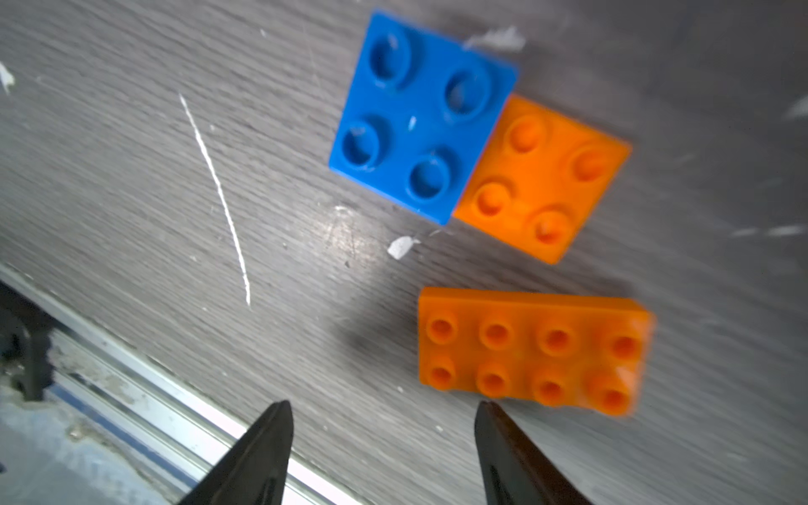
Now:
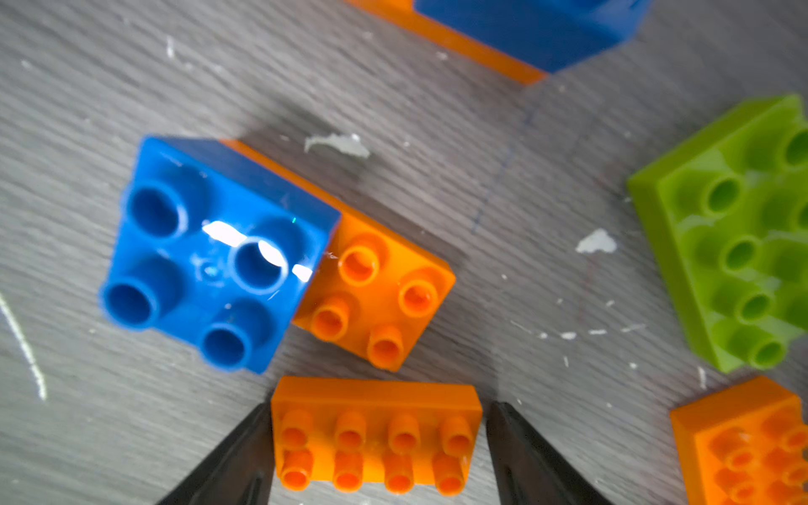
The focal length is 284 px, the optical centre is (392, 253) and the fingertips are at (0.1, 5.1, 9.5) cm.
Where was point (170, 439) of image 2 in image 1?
[331, 345]
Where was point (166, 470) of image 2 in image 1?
[325, 374]
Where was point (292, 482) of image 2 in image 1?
[437, 379]
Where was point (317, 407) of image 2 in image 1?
[463, 307]
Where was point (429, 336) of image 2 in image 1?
[584, 236]
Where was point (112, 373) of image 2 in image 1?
[295, 281]
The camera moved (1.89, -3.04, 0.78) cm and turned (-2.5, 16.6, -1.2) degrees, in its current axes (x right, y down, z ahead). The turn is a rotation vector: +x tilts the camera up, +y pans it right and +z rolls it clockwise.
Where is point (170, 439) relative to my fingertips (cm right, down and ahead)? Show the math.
Match in image 1: (331, 345)
Lens distortion: small
Corrected for the turn = (331, 345) rotated by (2.5, -16.6, 1.2) degrees = (236, 339)
Shift in y = 339 - 439 = -100 px
Pixels from centre = 339 - 253 = 86 px
Depth = (focal length × move down - pixels from centre × move ahead) / shift = (284 × (-3.04) - 86 × 0.78) / (-100) = (-863.36 - 67.08) / (-100) = -930.44 / (-100) = 9.3 cm
Right of the camera ≈ -7.3 cm
Down from the camera ≈ 5.7 cm
From the fingertips = (right, down, depth) - fingertips = (-7.3, 5.7, 9.3) - (0.1, 5.1, 9.5) = (-7.4, 0.6, -0.2) cm
Between the fingers? no
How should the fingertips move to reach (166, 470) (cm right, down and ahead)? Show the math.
Match in image 1: (325, 374)
Lens distortion: small
Corrected for the turn = (325, 374) rotated by (2.5, -16.6, 1.2) degrees = (228, 371)
Shift in y = 371 - 470 = -99 px
Pixels from centre = 371 - 253 = 118 px
Depth = (focal length × move down - pixels from centre × move ahead) / shift = (284 × (-3.04) - 118 × 0.78) / (-99) = (-863.36 - 92.04) / (-99) = -955.4 / (-99) = 9.7 cm
Right of the camera ≈ -7.7 cm
Down from the camera ≈ 6.9 cm
From the fingertips = (right, down, depth) - fingertips = (-7.7, 6.9, 9.7) - (0.1, 5.1, 9.5) = (-7.8, 1.8, 0.2) cm
Between the fingers? no
